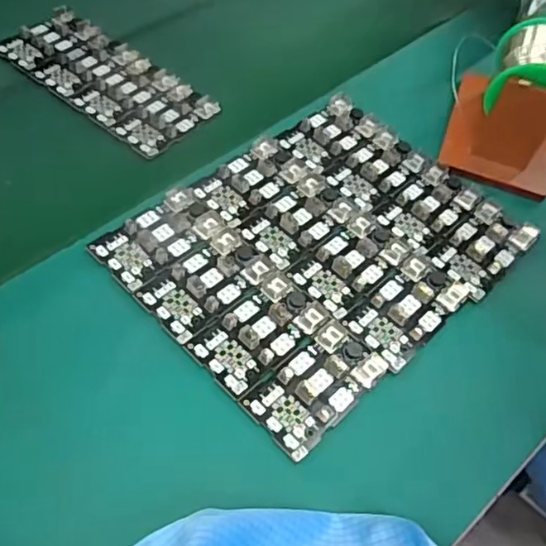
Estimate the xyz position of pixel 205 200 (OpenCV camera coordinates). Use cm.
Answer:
(-5.6, -6.0, 49.3)

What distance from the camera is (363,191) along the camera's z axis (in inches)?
20.30

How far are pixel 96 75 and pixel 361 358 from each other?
0.39 meters

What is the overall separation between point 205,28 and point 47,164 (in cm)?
32.3

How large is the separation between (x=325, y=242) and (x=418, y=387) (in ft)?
0.44

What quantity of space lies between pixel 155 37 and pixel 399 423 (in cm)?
54.8

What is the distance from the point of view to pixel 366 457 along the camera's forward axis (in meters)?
0.39

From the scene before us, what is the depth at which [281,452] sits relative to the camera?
382mm

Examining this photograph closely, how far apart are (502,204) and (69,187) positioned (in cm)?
37.8

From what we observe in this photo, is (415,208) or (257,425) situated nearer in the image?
(257,425)

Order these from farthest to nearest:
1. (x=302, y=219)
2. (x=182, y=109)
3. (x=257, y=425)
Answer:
(x=182, y=109)
(x=302, y=219)
(x=257, y=425)

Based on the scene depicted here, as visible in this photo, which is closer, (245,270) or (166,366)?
(166,366)

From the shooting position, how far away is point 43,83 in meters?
0.58

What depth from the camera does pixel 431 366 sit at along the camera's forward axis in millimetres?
436

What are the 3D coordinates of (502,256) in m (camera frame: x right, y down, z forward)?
(0.188, -0.013, 0.493)

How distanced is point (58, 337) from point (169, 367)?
0.270ft

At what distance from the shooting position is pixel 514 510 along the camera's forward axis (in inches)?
43.14

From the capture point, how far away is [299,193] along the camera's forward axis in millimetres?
509

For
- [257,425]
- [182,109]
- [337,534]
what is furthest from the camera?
[182,109]

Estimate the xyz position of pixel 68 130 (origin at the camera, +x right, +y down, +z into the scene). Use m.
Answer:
(-0.190, -0.132, 0.548)

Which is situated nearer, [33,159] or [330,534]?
[330,534]

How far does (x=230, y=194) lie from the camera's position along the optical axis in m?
0.50

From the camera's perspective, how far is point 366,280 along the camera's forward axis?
0.47 m
